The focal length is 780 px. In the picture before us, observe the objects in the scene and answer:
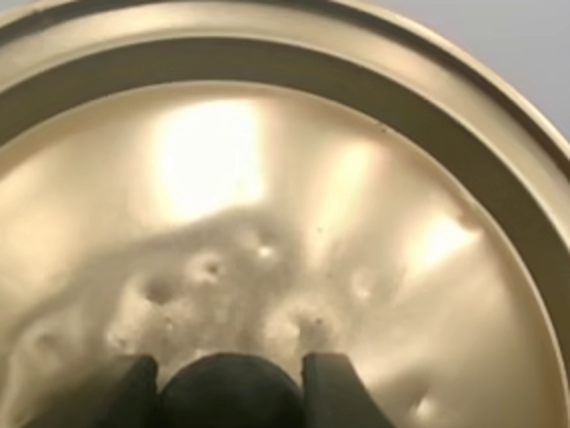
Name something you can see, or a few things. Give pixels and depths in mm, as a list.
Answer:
- lid [259, 217]: 156 mm

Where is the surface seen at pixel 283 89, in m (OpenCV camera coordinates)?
(0.000, -0.027, 0.165)

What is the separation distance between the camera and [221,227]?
155 mm

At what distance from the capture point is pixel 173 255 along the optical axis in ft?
0.502

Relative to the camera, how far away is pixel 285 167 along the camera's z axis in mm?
159

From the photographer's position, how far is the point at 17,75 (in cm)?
15.3

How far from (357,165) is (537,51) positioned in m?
0.284

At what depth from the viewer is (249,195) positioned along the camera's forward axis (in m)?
0.157

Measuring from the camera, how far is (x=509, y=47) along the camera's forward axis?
40.6 cm

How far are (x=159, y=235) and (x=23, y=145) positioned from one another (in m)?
0.034

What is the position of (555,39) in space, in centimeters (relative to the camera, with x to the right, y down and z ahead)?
(14.4, -9.4, 40.8)

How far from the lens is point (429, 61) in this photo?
160mm

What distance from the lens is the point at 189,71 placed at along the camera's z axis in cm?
16.2

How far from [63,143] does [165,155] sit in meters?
0.021

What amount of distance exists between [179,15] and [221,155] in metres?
0.030
